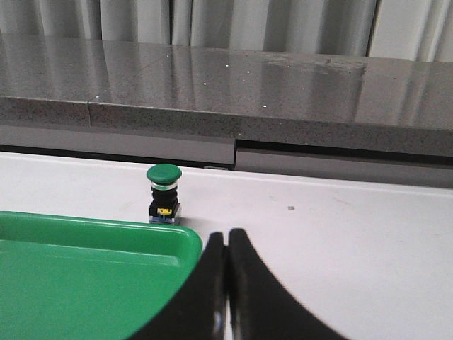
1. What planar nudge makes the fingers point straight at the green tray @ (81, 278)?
left: 14.3 centimeters, down: 15.4 centimeters
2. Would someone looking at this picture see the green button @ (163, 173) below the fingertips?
no
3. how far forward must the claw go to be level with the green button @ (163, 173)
~25.5 centimeters
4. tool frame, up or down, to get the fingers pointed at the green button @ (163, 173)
down
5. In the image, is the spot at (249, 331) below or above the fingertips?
below
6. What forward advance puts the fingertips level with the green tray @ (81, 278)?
~18.1 centimeters
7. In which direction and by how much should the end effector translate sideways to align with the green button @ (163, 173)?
left: 7.2 centimeters
